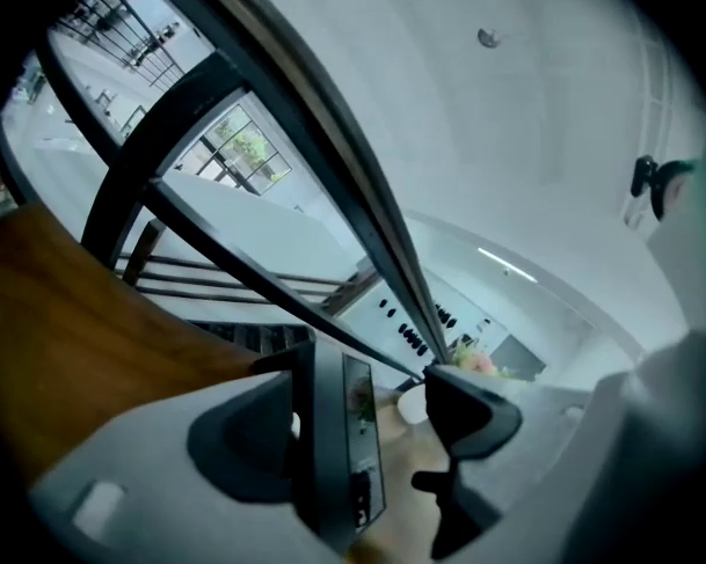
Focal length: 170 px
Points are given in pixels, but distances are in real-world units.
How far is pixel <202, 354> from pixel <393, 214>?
17.0 inches
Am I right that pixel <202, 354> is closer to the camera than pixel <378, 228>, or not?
yes
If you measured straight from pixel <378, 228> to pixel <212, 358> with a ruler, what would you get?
15.2 inches
